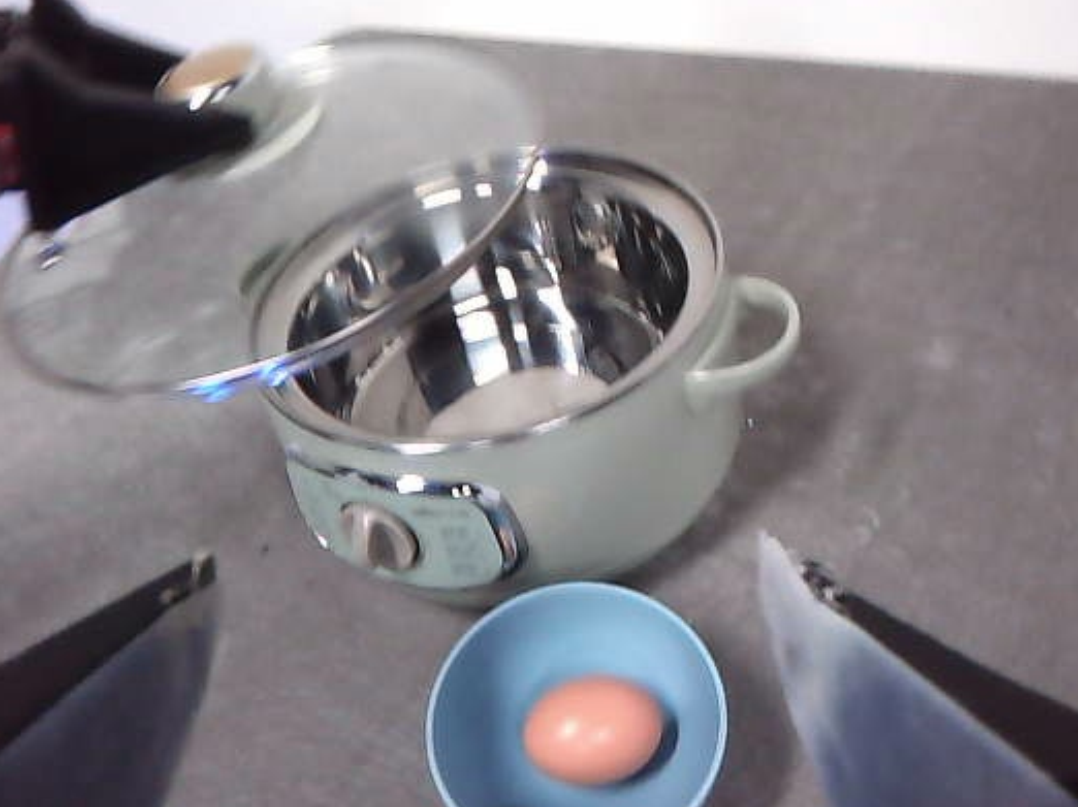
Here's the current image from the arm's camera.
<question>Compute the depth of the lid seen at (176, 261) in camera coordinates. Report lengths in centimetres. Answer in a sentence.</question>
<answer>The camera is separated from the lid seen at (176, 261) by 43.9 cm.</answer>
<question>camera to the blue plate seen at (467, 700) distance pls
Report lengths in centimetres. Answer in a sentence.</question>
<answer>The z-distance from the camera to the blue plate seen at (467, 700) is 40.2 cm.</answer>
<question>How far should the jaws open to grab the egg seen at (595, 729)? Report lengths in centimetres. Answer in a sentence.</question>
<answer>Side to side, the width of the egg seen at (595, 729) is about 5.9 cm.</answer>
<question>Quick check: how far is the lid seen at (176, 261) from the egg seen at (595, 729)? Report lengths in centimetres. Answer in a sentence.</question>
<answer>Between the lid seen at (176, 261) and the egg seen at (595, 729), the distance is 28.3 cm.</answer>
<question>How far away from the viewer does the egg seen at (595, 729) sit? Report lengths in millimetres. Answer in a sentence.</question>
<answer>From where the picture was taken, the egg seen at (595, 729) is about 383 mm away.</answer>
